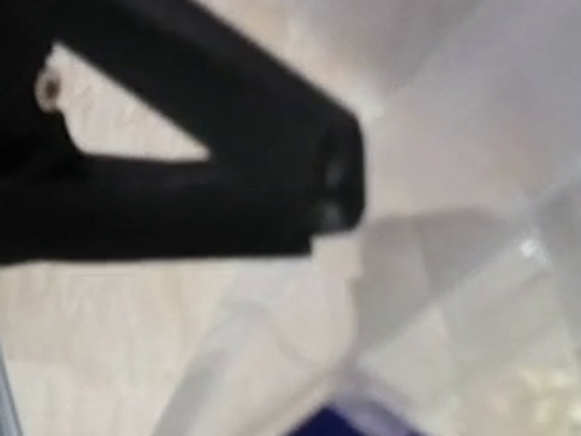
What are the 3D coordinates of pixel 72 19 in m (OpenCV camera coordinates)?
(-0.025, -0.023, 0.119)

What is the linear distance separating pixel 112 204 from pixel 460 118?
0.210 feet

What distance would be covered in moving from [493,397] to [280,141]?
0.07 m

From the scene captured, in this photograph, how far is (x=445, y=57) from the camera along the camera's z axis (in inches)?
6.97

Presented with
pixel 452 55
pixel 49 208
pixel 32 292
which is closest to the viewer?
pixel 49 208

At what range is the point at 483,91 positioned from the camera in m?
0.17

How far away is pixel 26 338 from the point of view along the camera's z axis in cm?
39.3

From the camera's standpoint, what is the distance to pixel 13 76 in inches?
5.78

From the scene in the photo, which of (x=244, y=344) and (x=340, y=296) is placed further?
(x=244, y=344)

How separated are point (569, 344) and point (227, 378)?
4.11 inches

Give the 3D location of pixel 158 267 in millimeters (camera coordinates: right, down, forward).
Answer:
(-35, 13, 281)

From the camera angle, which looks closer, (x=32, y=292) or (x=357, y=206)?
(x=357, y=206)

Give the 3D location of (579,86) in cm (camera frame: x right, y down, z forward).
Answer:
(4.0, -1.8, 14.7)

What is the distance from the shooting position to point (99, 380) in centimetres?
31.1

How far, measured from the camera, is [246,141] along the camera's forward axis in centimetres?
11.3

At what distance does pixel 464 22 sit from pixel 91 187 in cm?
7.1

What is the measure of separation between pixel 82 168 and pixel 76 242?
0.044 feet

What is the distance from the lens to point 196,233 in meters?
0.13

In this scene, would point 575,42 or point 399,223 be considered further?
point 399,223

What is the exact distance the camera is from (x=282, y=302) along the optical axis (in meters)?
0.21

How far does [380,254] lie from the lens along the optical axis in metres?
0.18

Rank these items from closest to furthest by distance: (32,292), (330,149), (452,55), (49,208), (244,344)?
(330,149)
(49,208)
(452,55)
(244,344)
(32,292)
